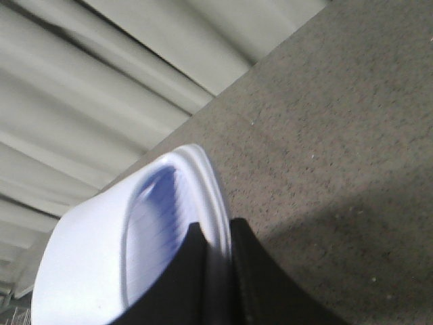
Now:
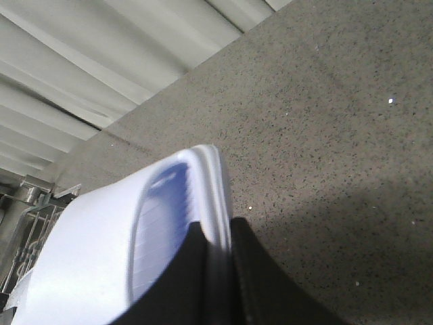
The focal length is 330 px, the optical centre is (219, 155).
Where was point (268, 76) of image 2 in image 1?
[215, 150]
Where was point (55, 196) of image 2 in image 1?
[16, 296]
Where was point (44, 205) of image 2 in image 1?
[4, 308]
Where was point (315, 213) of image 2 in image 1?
hidden
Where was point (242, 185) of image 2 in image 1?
hidden
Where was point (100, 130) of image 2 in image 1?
hidden
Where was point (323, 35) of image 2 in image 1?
[255, 112]
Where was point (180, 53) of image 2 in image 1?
[137, 137]
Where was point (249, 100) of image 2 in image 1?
hidden
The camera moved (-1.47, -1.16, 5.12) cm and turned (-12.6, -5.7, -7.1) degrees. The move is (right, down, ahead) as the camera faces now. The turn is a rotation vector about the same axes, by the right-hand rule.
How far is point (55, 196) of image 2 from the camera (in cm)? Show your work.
In image 1: (16, 296)
Lens distortion: small
Corrected for the turn = (16, 296) rotated by (12.6, 5.7, 7.1) degrees = (59, 191)
Disparity in y = 191 - 196 = -5 px, too small to triangulate
Depth by eye ≈ 109.4 cm
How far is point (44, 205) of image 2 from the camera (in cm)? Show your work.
In image 1: (4, 308)
Lens distortion: small
Corrected for the turn = (4, 308) rotated by (12.6, 5.7, 7.1) degrees = (49, 199)
Disparity in y = 199 - 205 = -6 px, too small to triangulate
Depth by eye ≈ 112.3 cm
